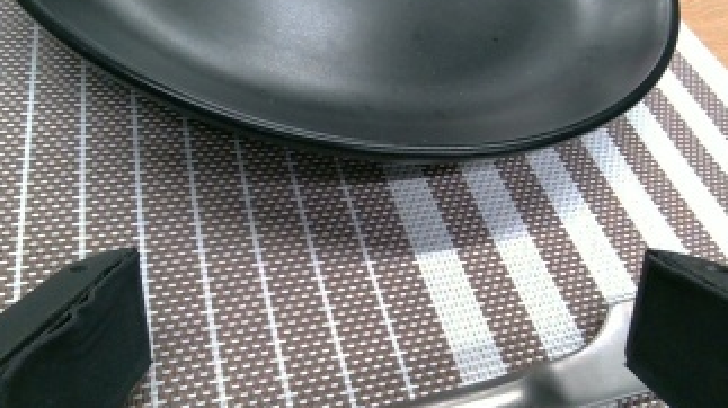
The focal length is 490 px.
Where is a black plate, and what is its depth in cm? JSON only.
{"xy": [404, 61], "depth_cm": 14.7}
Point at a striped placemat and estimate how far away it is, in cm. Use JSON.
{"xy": [364, 285], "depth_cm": 11.5}
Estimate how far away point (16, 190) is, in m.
0.114
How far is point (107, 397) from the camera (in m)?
0.072
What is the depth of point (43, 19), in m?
0.106
